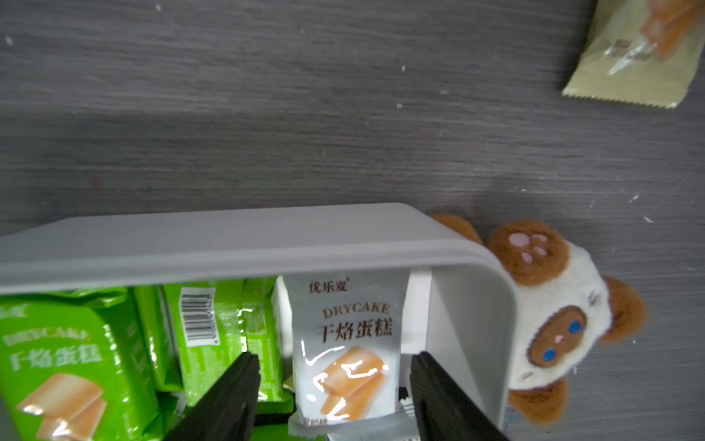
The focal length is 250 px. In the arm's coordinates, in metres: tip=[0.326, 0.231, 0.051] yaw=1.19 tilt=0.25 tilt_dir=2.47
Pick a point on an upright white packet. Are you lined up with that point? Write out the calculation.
Upright white packet: at (347, 343)
Where the gripper would land: (343, 352)
Offset right in the picture ≈ 0.001 m
Offset up in the picture ≈ 0.003 m
Picture right, in the arm's axes = (cos(yaw), sin(yaw)) = (cos(1.19), sin(1.19)) = (0.372, 0.928)
Picture up, in the arm's axes = (-sin(yaw), cos(yaw)) = (-0.928, 0.372)
Move = offset right * picture right + offset up * picture up = 0.001 * (0.372, 0.928) + 0.003 * (-0.928, 0.372) = (-0.002, 0.002) m
Goal = tip + move = (0.326, 0.231) + (-0.002, 0.002) = (0.324, 0.233) m
Length of the move = sqrt((-0.002)^2 + 0.002^2) = 0.003 m
Lined up (within 0.02 m)? 0.003 < 0.02, so yes
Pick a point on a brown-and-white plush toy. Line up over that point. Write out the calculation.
Brown-and-white plush toy: at (553, 325)
Where the gripper would land: (343, 352)
Offset right in the picture ≈ 0.090 m
Offset up in the picture ≈ 0.007 m
Picture right, in the arm's axes = (cos(yaw), sin(yaw)) = (cos(1.19), sin(1.19)) = (0.372, 0.928)
Picture up, in the arm's axes = (-sin(yaw), cos(yaw)) = (-0.928, 0.372)
Move = offset right * picture right + offset up * picture up = 0.090 * (0.372, 0.928) + 0.007 * (-0.928, 0.372) = (0.027, 0.086) m
Goal = tip + move = (0.326, 0.231) + (0.027, 0.086) = (0.353, 0.317) m
Length of the move = sqrt(0.027^2 + 0.086^2) = 0.090 m
Lined up before the move (within 0.02 m)? 0.090 >= 0.02, so no
